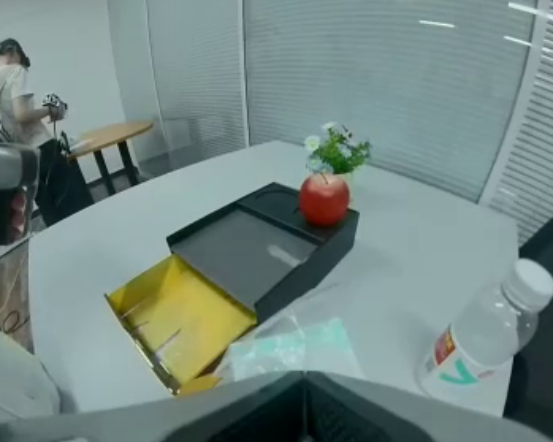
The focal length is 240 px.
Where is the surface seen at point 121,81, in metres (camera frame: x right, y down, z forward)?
(-1.716, -1.553, 2.311)

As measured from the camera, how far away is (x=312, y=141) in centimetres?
49.4

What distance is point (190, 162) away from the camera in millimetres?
1879

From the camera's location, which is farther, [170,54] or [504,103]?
[170,54]

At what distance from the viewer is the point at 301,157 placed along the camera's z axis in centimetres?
89.9

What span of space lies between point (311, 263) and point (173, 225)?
1.153ft

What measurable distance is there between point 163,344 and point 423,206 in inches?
25.92

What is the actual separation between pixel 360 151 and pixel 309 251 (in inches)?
12.58

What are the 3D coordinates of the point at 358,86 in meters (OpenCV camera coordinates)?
(0.277, -0.485, 0.774)

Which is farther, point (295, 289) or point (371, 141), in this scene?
point (371, 141)

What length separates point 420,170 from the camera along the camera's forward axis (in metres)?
0.736

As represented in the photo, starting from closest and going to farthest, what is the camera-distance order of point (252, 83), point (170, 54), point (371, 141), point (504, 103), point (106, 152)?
1. point (504, 103)
2. point (371, 141)
3. point (252, 83)
4. point (170, 54)
5. point (106, 152)

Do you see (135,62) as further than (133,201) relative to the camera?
Yes

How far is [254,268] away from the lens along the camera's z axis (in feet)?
1.046

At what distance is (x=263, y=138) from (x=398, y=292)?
105.8 centimetres

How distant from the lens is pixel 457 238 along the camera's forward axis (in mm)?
459

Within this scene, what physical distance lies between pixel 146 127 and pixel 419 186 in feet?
5.784

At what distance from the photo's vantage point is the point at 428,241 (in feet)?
1.484

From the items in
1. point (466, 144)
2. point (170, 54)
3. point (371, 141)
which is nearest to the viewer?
point (466, 144)

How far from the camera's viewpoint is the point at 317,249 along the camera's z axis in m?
0.319

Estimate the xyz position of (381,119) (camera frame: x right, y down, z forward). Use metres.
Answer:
(0.354, -0.364, 0.769)

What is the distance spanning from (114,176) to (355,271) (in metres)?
3.231

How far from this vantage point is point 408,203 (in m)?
0.594
